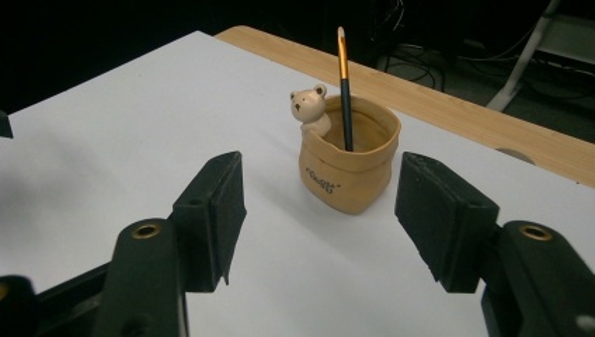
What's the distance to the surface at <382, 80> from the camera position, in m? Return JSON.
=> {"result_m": 0.457}
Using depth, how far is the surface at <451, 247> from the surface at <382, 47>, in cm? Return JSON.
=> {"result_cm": 193.8}
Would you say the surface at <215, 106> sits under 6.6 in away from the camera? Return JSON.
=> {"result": false}
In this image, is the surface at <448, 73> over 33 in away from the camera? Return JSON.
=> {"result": true}
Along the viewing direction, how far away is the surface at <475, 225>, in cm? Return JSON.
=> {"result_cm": 7.2}
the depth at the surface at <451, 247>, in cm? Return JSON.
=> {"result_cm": 7.6}
